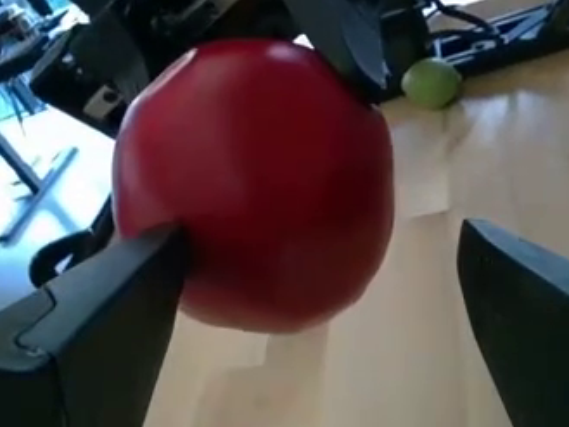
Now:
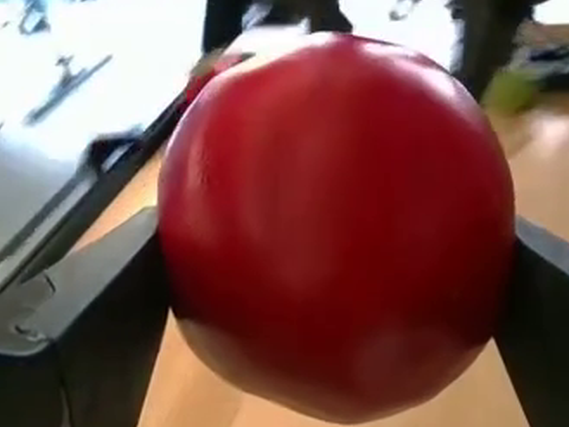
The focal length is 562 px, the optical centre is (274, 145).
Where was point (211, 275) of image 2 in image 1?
moved
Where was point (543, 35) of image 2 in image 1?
[457, 18]
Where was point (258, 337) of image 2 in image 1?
moved
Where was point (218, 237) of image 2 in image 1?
moved
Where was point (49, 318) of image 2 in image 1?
on the gripper
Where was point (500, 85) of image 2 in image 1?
[421, 79]
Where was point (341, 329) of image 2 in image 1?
moved
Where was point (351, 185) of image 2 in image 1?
moved
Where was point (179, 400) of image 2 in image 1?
out of view
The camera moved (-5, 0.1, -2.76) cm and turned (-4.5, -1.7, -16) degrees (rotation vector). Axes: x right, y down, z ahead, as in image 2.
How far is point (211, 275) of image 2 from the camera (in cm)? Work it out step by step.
In image 1: it moved, so can't triangulate
Depth ≈ 8.6 cm
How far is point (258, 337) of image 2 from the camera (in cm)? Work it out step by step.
In image 1: it moved, so can't triangulate
Depth ≈ 8.5 cm
